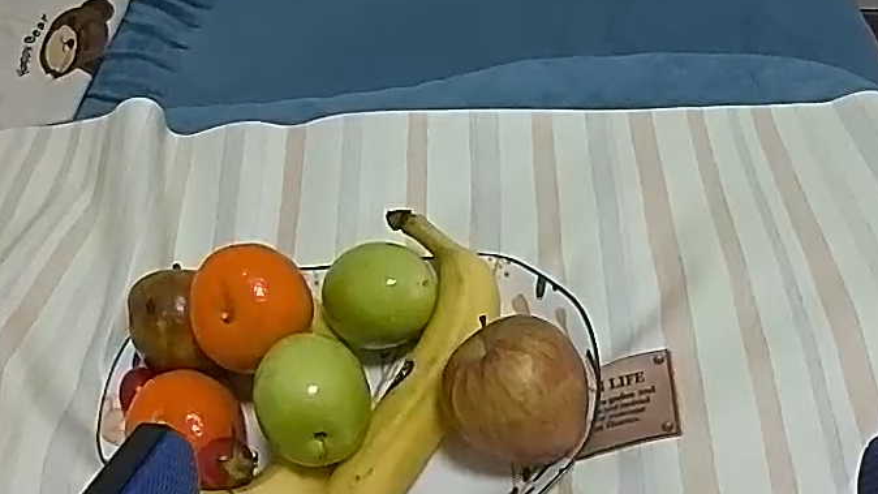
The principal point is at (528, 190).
Q1. xyz of the brownish pear relative to the camera, in centimeters, axes x right, y down, z forward.
A1. (-18.8, 5.9, 38.2)

Q2. Roughly where is the long banana relative to the camera, in centimeters? Use x right, y down, z forward for the axes and give x, y, z.
A2. (-4.8, 9.2, 36.2)

Q3. Where would the reddish apple be in the camera's coordinate system (x right, y down, z forward)? Give x, y, z in centimeters.
A3. (-0.4, 7.8, 32.6)

